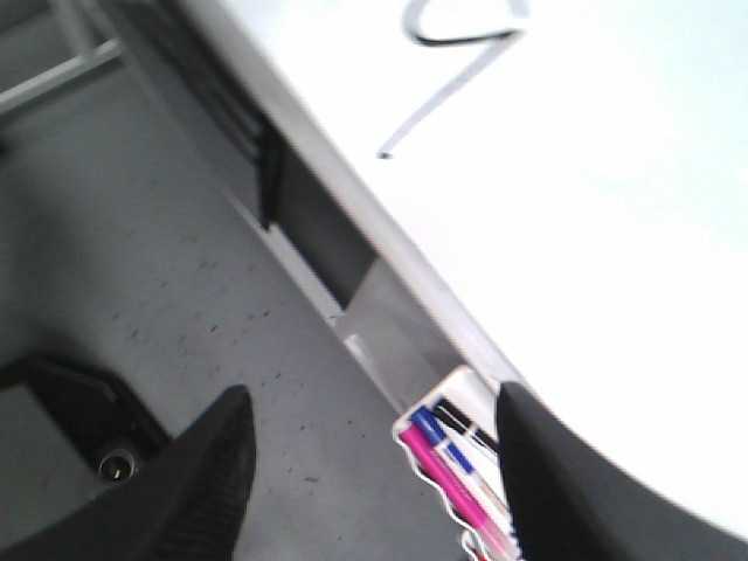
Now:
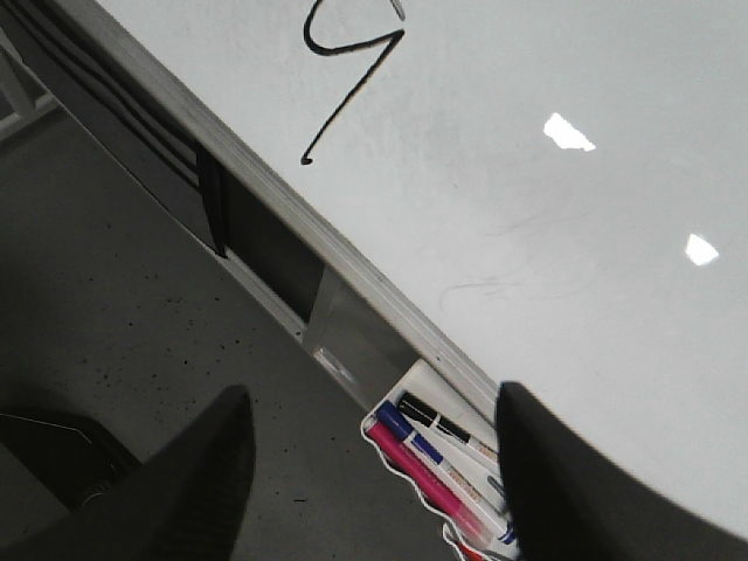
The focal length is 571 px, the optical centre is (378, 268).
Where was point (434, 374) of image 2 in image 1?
[477, 382]
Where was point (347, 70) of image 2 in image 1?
[446, 64]
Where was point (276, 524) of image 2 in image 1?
[284, 498]
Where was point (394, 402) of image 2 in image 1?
[430, 407]
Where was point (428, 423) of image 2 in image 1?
[462, 431]
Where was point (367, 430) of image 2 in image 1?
[400, 432]
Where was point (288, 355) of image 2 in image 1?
[314, 334]
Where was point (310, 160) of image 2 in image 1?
[386, 155]
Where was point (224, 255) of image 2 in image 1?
[268, 229]
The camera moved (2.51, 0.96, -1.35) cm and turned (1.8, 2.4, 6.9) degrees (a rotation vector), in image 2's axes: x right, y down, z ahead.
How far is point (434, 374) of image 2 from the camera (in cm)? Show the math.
In image 1: (477, 382)
Lens distortion: small
Corrected for the turn = (477, 382) rotated by (-1.8, -2.4, -6.9) degrees = (467, 389)
Parallax in x = 467 - 434 = 33 px
Pixels from centre = 467 - 378 = 89 px
Depth = (focal length · move right - pixels from centre · move ahead) / parallax = (571 · 2.51 - 89 · (-1.35)) / 33 = (1433.21 - (-120.15)) / 33 = 1553.36 / 33 = 47.1 cm
